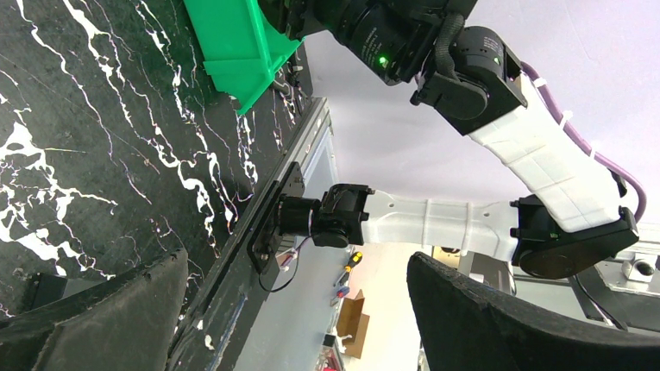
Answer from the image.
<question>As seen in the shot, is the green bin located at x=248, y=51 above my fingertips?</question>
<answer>Yes.</answer>
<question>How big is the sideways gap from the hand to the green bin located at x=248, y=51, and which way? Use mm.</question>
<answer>Estimate: 51 mm left.</answer>
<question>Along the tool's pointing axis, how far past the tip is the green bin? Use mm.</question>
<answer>Around 278 mm to go.</answer>
